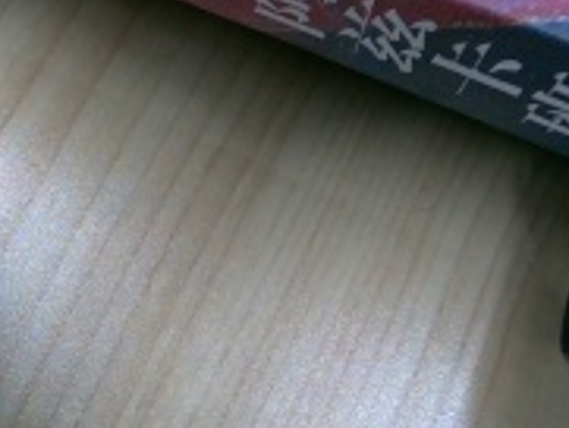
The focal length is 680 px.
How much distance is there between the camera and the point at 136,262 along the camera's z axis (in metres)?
0.10

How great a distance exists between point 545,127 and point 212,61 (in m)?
0.06

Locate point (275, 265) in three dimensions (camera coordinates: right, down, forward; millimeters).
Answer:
(-2, 8, 100)

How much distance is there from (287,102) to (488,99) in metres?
0.04

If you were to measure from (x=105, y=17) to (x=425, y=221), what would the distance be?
0.06 m

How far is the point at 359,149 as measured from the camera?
109 millimetres

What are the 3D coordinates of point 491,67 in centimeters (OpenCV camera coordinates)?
(2.2, -1.6, 7.6)

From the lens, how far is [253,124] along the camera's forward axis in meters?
0.11

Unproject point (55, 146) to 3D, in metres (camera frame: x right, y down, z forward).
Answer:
(-0.036, -0.011, 0.103)

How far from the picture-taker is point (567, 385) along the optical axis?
98 mm

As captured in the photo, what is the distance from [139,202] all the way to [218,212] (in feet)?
0.04

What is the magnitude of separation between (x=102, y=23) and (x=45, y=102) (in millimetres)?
18

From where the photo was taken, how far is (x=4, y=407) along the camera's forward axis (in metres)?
0.09

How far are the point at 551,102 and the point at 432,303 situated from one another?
0.115ft

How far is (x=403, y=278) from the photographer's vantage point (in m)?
0.10

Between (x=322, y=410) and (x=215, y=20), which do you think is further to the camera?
(x=215, y=20)

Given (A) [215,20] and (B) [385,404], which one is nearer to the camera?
(B) [385,404]

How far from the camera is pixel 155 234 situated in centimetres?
10.0

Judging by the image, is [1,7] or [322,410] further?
[1,7]

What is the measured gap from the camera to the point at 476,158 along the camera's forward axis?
0.365 ft

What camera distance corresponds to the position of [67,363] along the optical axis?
3.56 inches
